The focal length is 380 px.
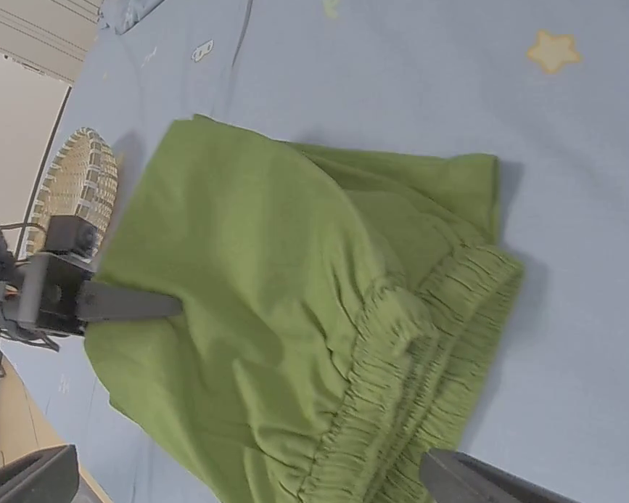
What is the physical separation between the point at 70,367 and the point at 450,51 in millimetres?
637

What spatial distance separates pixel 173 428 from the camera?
0.676 feet

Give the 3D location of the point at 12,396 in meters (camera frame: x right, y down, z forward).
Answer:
(-2.509, 1.230, 2.380)

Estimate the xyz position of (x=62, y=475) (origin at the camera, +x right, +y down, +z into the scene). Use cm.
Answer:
(-5.9, 5.4, 6.8)

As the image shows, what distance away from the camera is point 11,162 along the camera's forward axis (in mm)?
2668

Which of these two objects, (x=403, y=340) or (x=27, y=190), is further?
(x=27, y=190)

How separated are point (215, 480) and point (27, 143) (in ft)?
12.49

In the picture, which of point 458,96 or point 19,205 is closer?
point 458,96

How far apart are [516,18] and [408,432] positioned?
278 mm

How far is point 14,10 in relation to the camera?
129.9 centimetres

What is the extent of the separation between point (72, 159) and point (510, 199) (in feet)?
2.26

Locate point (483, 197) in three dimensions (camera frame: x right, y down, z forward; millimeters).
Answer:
(97, -31, 211)

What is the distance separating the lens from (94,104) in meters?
0.81

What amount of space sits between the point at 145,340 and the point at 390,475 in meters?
0.17

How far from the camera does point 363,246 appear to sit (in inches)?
7.40

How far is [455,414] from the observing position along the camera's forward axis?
7.30 inches

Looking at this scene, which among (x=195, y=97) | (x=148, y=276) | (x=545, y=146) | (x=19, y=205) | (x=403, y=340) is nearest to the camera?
(x=403, y=340)

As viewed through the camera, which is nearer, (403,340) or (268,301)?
(403,340)

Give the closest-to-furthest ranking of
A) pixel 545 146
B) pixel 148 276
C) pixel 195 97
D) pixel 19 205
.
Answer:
1. pixel 545 146
2. pixel 148 276
3. pixel 195 97
4. pixel 19 205

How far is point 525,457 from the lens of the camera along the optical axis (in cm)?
16.8

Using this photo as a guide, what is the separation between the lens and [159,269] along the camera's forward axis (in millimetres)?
239

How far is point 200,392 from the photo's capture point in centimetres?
21.9

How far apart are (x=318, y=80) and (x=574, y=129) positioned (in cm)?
21.8
